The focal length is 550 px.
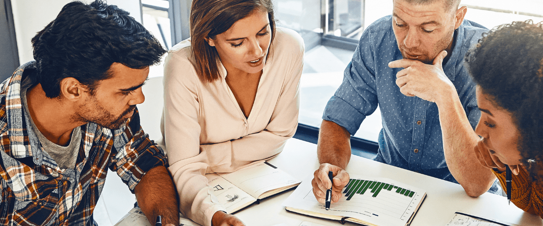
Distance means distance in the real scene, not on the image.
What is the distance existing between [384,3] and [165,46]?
5.03ft

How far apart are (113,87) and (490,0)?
2160 mm

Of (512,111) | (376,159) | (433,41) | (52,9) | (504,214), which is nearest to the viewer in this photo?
(512,111)

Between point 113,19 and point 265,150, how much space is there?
27.9 inches

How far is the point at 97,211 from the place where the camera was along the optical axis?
2.61 meters

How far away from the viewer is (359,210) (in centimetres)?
159

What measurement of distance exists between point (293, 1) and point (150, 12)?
3.10 ft

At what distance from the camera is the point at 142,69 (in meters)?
1.59

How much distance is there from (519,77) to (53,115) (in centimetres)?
121

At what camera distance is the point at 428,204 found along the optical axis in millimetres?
1633

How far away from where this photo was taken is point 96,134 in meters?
1.71

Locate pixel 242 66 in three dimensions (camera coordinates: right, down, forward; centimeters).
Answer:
(-10, -16, 192)

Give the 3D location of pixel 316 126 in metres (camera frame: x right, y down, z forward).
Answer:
(0.32, 0.10, 3.86)

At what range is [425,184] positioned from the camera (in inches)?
69.0

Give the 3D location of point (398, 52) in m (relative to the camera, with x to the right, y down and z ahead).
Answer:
(0.49, -0.23, 2.05)

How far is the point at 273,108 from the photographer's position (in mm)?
2058

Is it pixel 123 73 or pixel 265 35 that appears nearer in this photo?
pixel 123 73

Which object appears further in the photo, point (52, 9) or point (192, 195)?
point (52, 9)

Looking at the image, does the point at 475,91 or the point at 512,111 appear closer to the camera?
the point at 512,111

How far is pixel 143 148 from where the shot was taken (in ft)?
6.05

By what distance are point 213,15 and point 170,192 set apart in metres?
0.59

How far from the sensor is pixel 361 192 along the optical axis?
1.70 m

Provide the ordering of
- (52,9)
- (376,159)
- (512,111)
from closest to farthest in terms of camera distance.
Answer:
(512,111) < (376,159) < (52,9)
